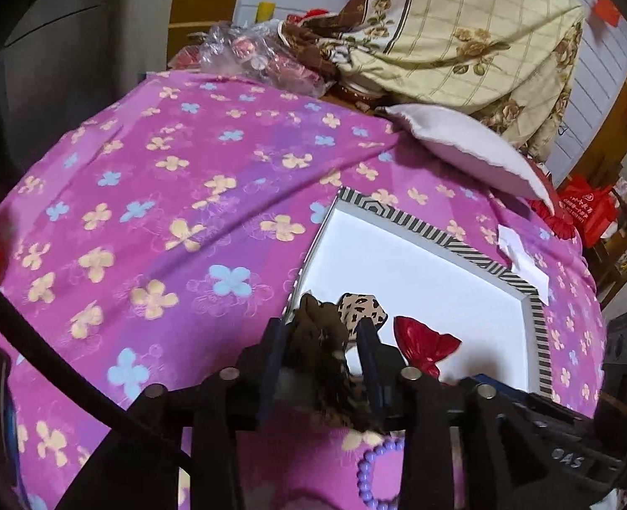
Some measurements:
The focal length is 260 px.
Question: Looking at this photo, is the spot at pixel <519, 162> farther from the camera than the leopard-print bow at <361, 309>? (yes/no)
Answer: yes

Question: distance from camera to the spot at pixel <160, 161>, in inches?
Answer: Close to 11.5 in.

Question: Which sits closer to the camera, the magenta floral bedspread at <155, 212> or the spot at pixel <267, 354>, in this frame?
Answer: Going with the spot at pixel <267, 354>.

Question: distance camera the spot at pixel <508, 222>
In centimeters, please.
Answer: 40.7 cm from the camera.

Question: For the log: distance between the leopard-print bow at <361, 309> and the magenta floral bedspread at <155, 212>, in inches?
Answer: I'd say 9.1 in.

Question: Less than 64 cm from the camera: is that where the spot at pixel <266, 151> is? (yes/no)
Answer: yes

